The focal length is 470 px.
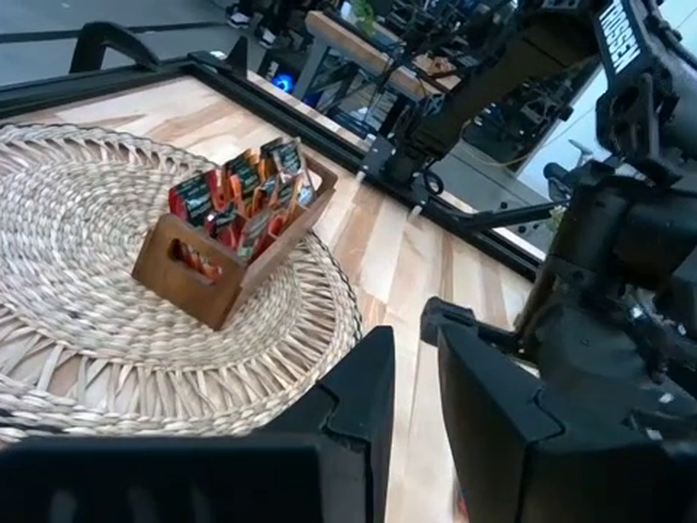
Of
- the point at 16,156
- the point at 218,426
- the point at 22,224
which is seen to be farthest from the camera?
the point at 16,156

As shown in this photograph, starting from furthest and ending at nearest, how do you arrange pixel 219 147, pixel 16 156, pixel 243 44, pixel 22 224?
pixel 243 44 > pixel 219 147 > pixel 16 156 > pixel 22 224

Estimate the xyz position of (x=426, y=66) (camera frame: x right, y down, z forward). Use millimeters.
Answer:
(352, -879, 2106)

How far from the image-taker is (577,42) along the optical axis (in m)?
0.460

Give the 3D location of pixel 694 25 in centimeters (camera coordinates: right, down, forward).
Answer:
(263.1, -179.5, 340.7)

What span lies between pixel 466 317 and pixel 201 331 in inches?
7.74

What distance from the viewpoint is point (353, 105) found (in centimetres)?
337.9

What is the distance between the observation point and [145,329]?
33.7 centimetres

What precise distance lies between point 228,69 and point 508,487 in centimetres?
85.4

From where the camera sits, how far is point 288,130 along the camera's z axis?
771 mm

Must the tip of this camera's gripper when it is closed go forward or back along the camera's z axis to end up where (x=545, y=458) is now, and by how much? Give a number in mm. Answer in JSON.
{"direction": "back", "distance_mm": 56}

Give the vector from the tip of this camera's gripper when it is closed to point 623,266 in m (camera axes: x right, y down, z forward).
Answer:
(0.144, -0.017, 0.156)

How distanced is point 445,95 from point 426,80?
1.452m

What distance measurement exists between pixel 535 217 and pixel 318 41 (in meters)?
1.641

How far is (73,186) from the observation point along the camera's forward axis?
41.3cm

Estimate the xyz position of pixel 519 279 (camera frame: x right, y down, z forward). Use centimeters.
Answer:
(29.2, 3.1, 78.7)

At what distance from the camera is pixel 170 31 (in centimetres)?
351.1

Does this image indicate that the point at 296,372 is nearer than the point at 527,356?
No

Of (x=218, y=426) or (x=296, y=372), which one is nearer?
(x=218, y=426)

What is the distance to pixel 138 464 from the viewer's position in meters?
0.036

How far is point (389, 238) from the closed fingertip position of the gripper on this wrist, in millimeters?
551

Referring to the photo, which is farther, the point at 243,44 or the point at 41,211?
the point at 243,44

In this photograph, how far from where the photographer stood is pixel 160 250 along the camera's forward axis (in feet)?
1.141

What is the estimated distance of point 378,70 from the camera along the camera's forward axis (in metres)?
2.052

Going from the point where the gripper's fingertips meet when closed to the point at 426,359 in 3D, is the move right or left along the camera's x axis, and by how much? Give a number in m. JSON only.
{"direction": "right", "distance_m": 0.063}

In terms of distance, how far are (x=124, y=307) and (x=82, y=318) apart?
0.029m

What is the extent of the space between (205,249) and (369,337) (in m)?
0.265
